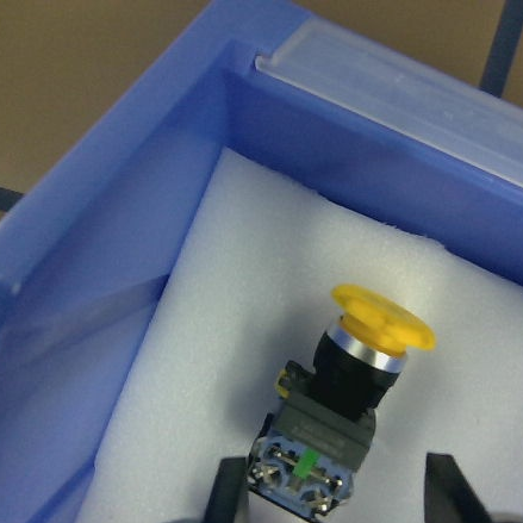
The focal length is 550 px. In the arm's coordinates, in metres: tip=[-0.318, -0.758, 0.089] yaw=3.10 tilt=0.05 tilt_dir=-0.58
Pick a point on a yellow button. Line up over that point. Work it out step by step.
Yellow button: at (346, 410)
Going straight down, the gripper lands at: (334, 450)
Gap right in the image ≈ 0.004 m
Gap up in the image ≈ 0.013 m
Image right, in the arm's axes = (cos(yaw), sin(yaw)) = (cos(3.10), sin(3.10)) = (-0.999, 0.042)
Image up, in the arm's axes = (-sin(yaw), cos(yaw)) = (-0.042, -0.999)
Move = gap right × image right + gap up × image up = 0.004 × (-0.999, 0.042) + 0.013 × (-0.042, -0.999) = (-0.005, -0.013) m
Goal = tip + move = (-0.318, -0.758) + (-0.005, -0.013) = (-0.323, -0.771) m
Distance to move = √((-0.005)² + (-0.013)²) = 0.014 m
Lined up already (within 0.02 m)? 0.014 < 0.02, so yes
